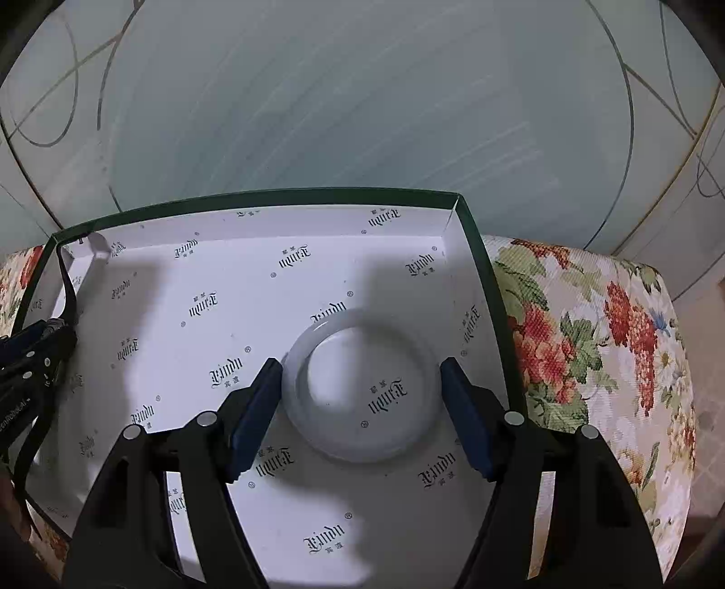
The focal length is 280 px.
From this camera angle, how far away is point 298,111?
142 mm

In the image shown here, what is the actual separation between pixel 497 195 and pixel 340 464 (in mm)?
211

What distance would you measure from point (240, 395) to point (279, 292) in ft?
0.22

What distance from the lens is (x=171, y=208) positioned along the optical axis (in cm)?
13.4

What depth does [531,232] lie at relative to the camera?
0.23m

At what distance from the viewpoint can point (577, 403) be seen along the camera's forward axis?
4.69 inches

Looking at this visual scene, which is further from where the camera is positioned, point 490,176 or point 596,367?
point 490,176

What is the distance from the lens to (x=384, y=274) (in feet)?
0.50

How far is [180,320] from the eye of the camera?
131mm

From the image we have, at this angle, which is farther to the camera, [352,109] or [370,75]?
[352,109]

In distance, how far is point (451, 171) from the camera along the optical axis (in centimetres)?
17.9

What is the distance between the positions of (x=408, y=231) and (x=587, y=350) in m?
0.14

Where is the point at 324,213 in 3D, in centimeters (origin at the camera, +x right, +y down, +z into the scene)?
(-2.1, -4.4, 14.8)

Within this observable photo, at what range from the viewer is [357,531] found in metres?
0.09

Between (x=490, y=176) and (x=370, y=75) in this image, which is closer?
(x=370, y=75)

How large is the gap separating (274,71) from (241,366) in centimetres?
16.2

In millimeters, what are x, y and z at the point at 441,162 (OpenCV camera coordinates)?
(55, -90, 174)
